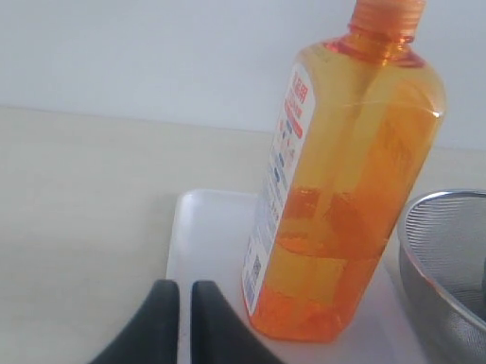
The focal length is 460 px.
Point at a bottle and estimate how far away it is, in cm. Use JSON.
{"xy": [364, 111], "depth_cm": 23.2}
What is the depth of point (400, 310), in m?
0.382
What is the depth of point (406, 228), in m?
0.362
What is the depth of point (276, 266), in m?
0.299
